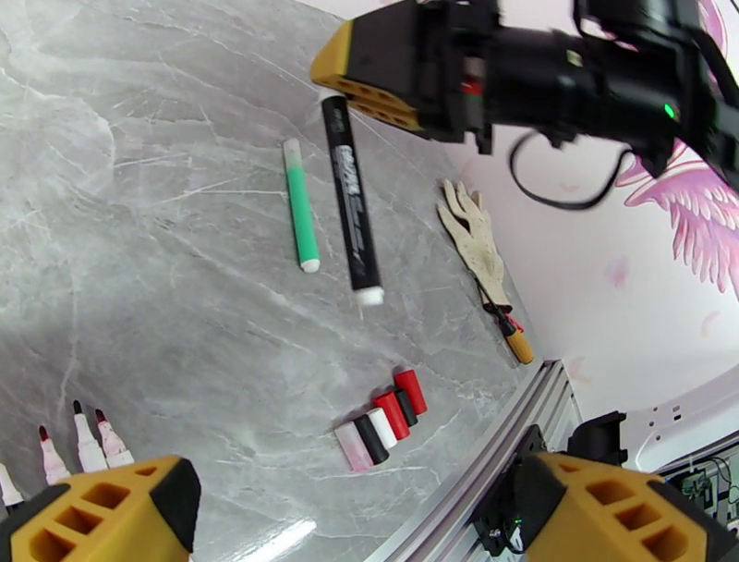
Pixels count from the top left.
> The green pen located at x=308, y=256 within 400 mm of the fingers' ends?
yes
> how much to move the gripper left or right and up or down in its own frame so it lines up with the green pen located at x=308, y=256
left: 41 mm, then down: 29 mm
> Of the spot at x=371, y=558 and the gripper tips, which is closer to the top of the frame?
the gripper tips
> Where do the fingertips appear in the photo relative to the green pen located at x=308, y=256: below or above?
below
